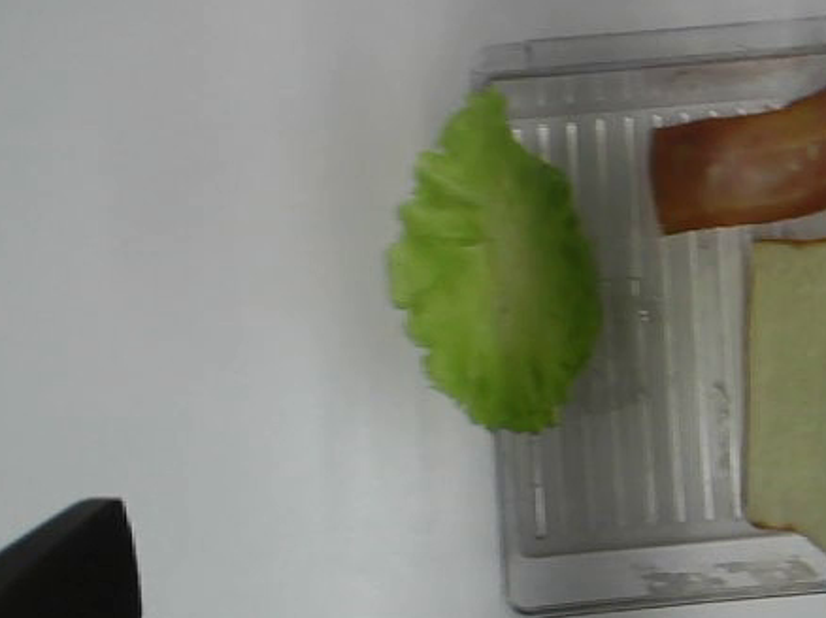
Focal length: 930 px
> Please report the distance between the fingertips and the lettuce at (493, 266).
7.7 in
